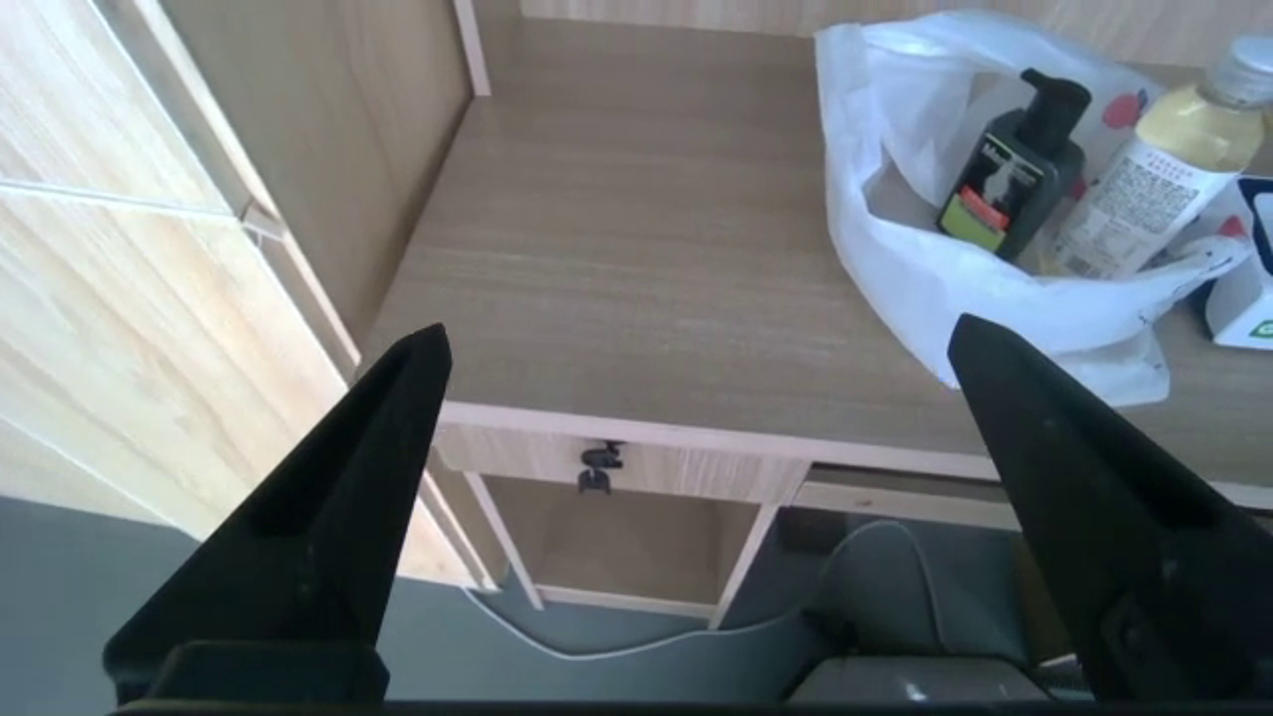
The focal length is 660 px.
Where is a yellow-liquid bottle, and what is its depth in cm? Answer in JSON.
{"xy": [1178, 162], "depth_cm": 37.5}
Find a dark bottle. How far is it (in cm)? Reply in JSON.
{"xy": [1023, 168], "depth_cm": 42.0}
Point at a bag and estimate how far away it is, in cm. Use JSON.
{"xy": [908, 112], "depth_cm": 47.9}
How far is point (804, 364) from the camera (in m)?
0.433
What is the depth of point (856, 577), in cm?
104.3
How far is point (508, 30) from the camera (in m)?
0.621
